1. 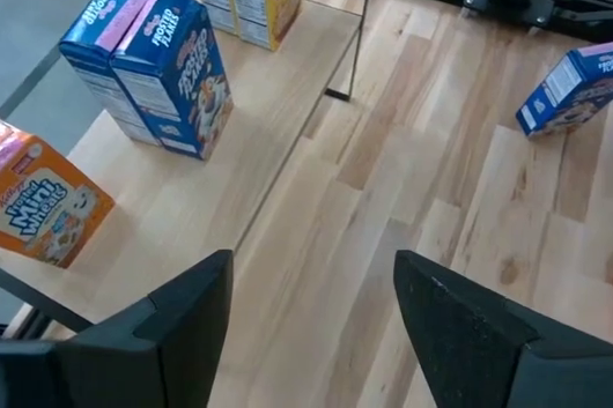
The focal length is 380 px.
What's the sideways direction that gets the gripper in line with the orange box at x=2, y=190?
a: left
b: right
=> a: left
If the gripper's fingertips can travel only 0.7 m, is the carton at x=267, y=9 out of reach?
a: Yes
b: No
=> b: No
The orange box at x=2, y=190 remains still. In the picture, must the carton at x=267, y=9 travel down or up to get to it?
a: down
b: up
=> a: down
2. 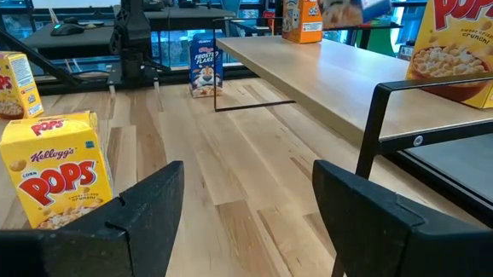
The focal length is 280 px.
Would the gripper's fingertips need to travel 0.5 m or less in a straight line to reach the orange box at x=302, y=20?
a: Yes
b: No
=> a: Yes
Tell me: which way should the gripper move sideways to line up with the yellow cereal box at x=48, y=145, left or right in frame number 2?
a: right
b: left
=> b: left
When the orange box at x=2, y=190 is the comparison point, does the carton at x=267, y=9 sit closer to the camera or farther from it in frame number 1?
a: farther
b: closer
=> a: farther
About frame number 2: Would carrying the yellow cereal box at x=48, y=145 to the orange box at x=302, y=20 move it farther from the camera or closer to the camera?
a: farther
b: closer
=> a: farther
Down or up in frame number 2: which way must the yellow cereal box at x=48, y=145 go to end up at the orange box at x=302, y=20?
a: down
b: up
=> b: up
